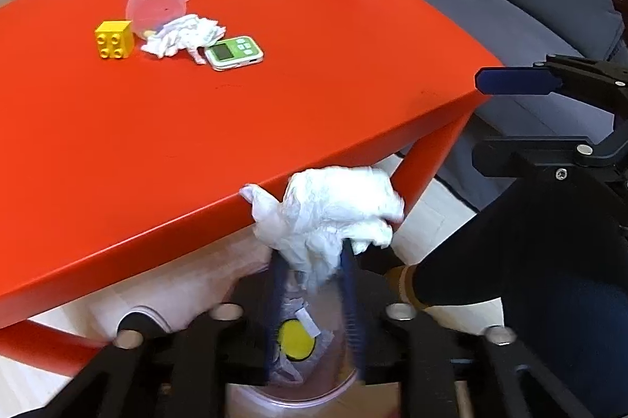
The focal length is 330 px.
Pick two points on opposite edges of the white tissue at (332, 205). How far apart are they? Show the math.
Actual span ≈ 5.1 cm
Endpoints: (268, 245), (385, 173)
Span in pixels = √((385 − 268)² + (245 − 173)²) = 137 px
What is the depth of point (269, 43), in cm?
29.8
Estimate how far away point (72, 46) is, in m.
0.257
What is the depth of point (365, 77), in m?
0.290
